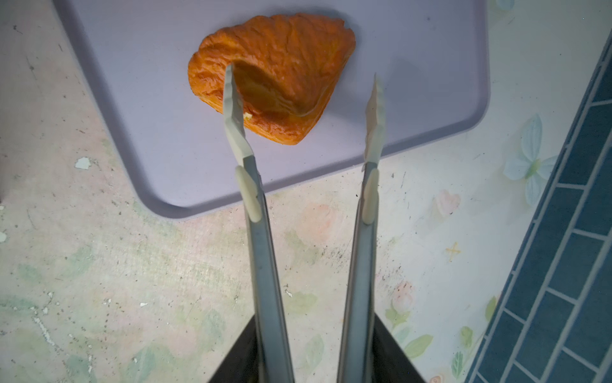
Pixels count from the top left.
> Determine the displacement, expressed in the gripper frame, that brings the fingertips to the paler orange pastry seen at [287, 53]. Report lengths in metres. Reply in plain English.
Expressed in the hand's own frame, the displacement to the paler orange pastry is 0.016m left, 0.107m up and 0.136m forward.
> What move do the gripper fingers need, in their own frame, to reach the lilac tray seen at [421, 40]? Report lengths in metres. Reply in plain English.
To touch the lilac tray, the robot must shift its gripper 0.121m right, 0.126m up and 0.214m forward.
